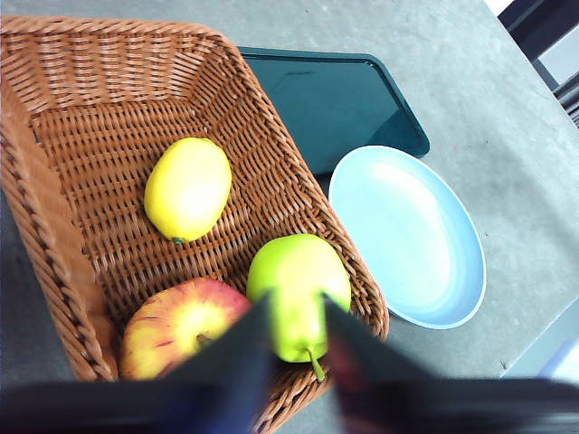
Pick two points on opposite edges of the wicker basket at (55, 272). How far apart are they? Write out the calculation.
Real span ≈ 19.1 cm
Edges: (9, 205), (302, 159)
Span in pixels = √((302 - 9)² + (205 - 159)²) = 297 px
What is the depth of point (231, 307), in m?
0.227
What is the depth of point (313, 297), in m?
0.248
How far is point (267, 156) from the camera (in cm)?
33.0
